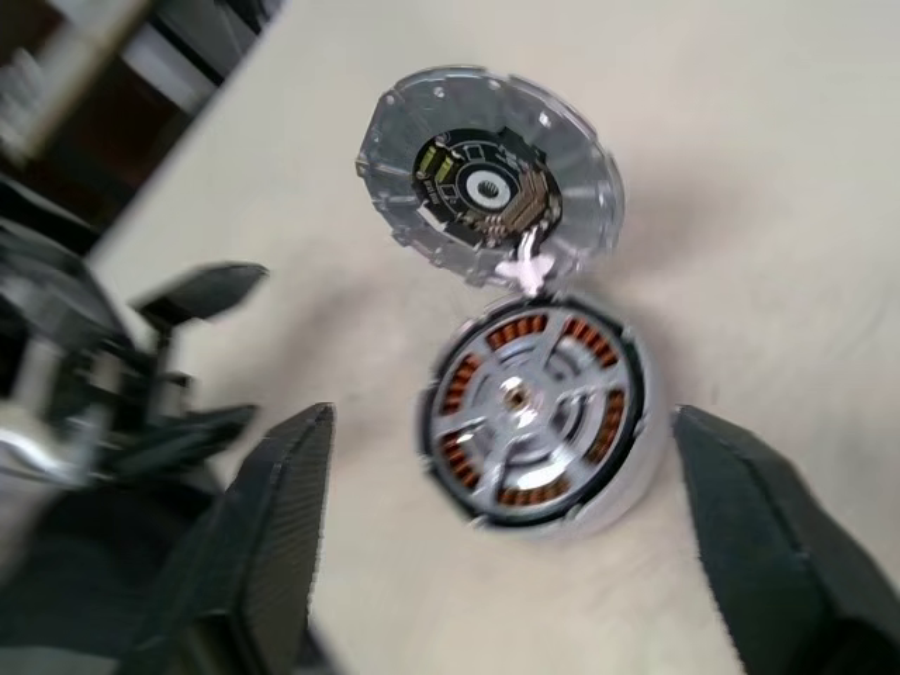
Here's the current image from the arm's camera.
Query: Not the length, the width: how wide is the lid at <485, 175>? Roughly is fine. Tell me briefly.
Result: Approximately 9cm.
